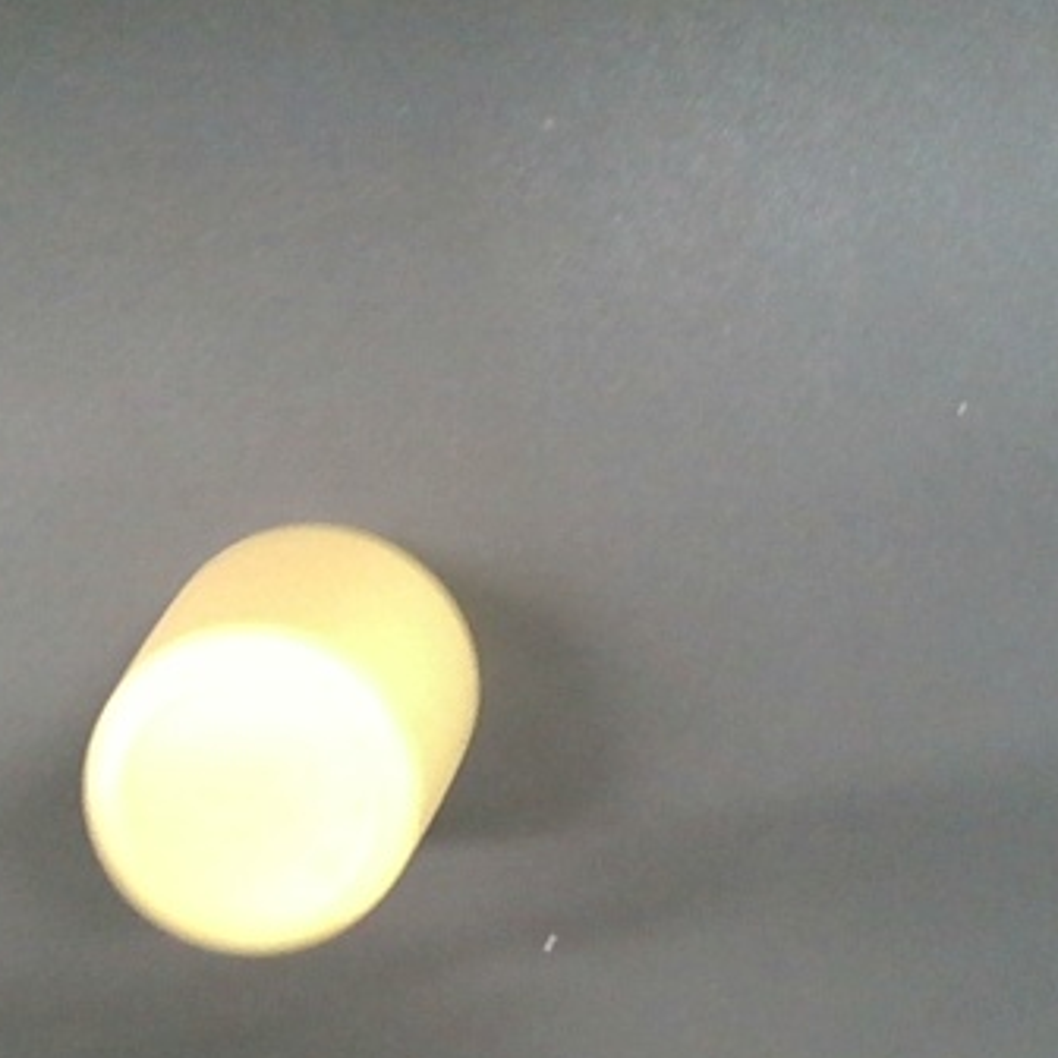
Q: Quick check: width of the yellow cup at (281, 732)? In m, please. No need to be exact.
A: Around 0.06 m, I'd say.
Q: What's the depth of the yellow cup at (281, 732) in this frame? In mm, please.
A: It's roughly 195 mm from the lens.
